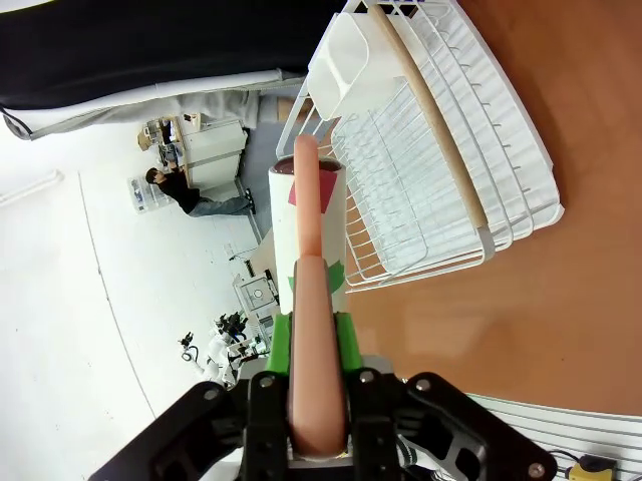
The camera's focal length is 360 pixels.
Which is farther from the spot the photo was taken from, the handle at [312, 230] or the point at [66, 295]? The point at [66, 295] is the more distant one.
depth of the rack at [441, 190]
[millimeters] The depth is 514 mm.
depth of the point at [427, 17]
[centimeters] I'd estimate 33.6 cm.
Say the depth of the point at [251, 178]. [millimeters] It's about 5271 mm away.
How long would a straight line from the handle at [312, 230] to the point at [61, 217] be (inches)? Just about 207.6 in.
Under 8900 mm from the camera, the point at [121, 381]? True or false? true
